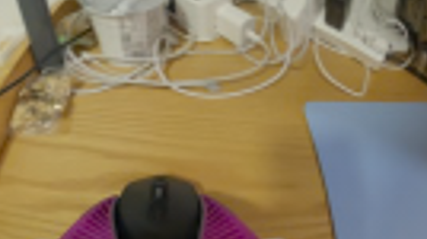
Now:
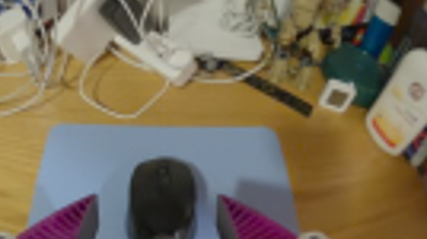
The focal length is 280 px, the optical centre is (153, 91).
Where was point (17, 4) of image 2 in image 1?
out of view
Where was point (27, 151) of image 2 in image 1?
[292, 132]
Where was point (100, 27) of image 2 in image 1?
[314, 9]
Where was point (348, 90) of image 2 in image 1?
out of view
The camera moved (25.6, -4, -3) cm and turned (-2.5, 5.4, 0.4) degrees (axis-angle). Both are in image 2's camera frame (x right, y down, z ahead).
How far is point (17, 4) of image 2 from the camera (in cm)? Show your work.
Match in image 1: out of view, so can't triangulate
Depth by eye ~ 39.6 cm
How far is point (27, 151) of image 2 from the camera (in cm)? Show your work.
Match in image 1: (292, 132)
Lens distortion: too large to triangulate
Depth by eye ~ 29.0 cm
